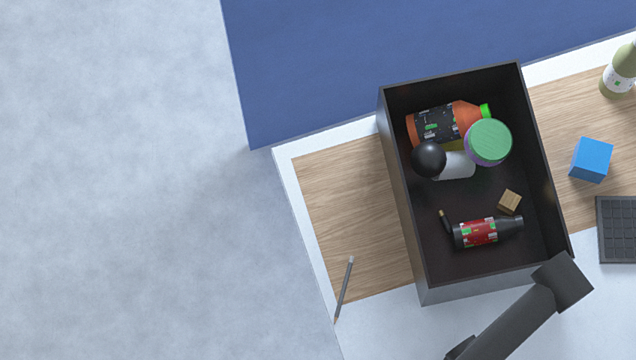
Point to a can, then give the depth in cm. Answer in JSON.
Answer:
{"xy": [488, 142], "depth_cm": 213.4}

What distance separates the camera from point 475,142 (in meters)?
2.13

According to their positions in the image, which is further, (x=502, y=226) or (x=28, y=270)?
(x=28, y=270)

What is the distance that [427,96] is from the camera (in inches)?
87.18

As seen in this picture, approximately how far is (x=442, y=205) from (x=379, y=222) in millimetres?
125

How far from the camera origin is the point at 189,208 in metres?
2.97

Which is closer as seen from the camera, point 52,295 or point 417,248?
point 417,248

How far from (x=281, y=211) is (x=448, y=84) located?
35.38 inches

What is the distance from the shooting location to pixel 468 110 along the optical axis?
2167mm

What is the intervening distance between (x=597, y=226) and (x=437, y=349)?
0.38m

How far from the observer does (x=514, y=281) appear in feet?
6.99

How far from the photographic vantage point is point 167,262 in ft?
9.63

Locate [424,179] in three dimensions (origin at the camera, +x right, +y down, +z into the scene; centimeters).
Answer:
(20.4, -0.1, 224.9)

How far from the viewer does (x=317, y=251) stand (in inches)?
87.13

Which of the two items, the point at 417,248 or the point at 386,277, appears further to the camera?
the point at 386,277

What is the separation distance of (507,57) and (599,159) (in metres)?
0.84

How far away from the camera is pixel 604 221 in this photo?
220.8 centimetres

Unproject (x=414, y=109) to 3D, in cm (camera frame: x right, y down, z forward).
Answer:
(18.5, -13.6, 226.7)
